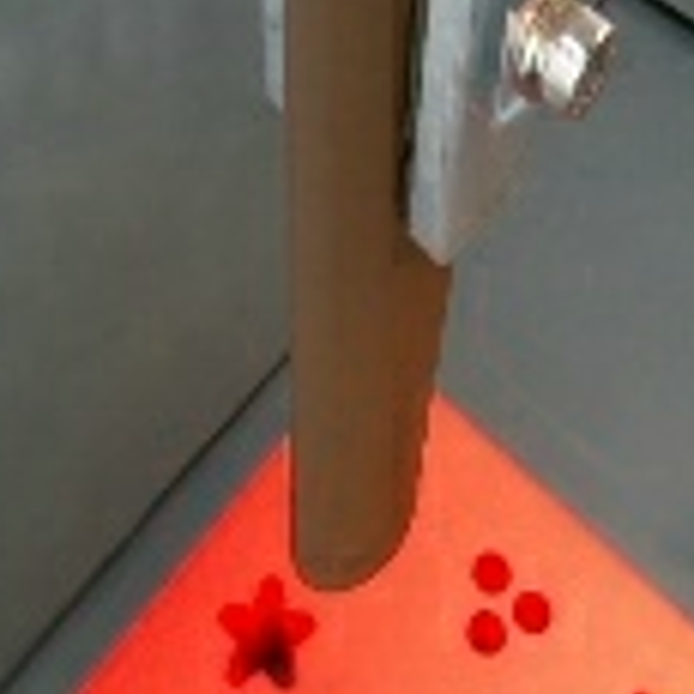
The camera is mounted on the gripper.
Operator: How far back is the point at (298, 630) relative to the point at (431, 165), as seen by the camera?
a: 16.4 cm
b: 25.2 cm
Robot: b
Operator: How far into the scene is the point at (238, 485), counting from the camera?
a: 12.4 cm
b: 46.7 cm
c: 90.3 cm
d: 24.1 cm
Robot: b
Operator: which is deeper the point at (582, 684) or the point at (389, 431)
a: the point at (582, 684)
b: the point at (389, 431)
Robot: a
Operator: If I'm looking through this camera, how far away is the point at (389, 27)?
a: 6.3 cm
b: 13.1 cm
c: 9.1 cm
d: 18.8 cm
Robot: b
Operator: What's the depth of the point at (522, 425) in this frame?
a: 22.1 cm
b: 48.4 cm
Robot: b
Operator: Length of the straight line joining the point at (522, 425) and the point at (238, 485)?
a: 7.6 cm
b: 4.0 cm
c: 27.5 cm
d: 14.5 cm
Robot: d
